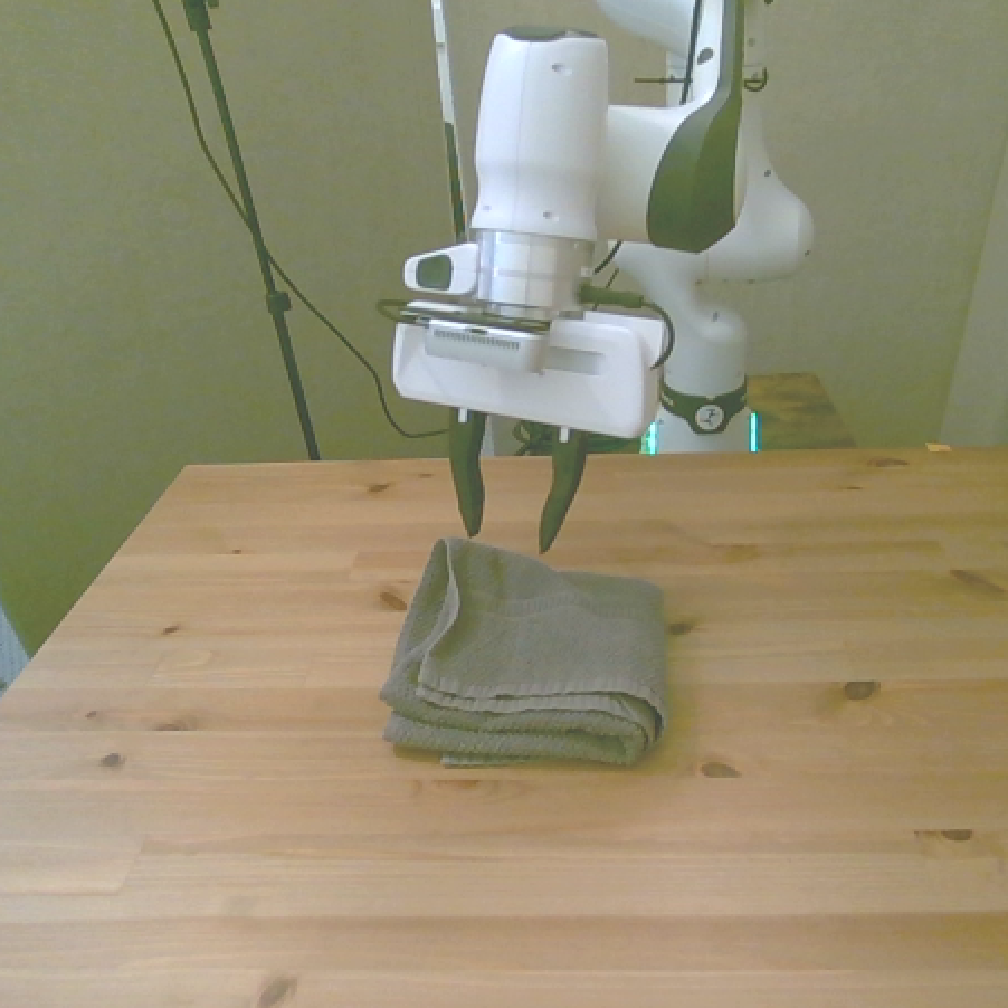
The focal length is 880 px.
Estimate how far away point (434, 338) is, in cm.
64.3
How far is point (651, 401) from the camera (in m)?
0.606
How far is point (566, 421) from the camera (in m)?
0.620
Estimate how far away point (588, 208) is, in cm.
58.5
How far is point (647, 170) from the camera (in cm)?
61.4
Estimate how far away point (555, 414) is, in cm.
62.0
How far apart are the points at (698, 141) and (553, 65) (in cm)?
11.8
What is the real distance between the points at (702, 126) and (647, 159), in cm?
4.4
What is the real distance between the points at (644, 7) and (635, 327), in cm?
31.5
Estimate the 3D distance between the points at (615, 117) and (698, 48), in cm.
10.3
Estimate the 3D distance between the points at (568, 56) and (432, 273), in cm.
16.4
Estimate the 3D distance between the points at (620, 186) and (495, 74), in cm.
11.7
